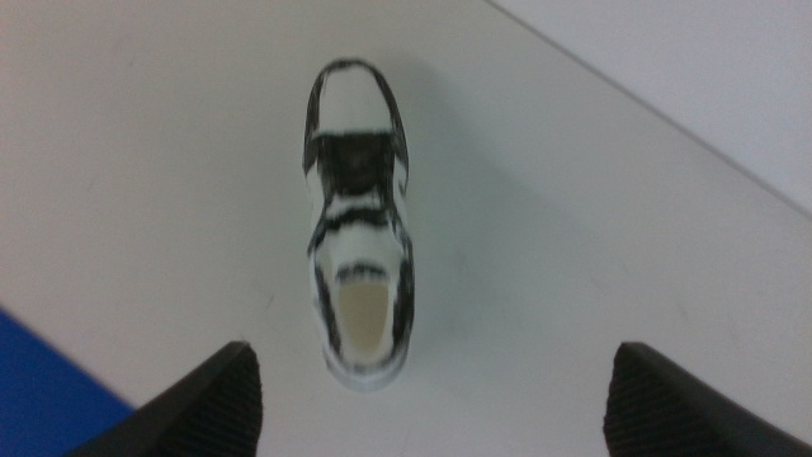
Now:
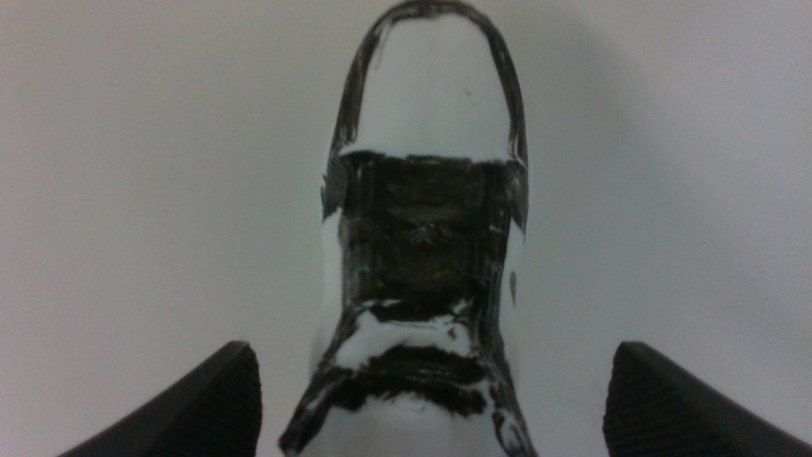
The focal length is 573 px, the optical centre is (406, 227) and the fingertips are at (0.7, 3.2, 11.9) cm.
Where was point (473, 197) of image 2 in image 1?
[376, 148]
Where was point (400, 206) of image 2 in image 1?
[344, 155]
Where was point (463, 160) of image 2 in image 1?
[369, 134]
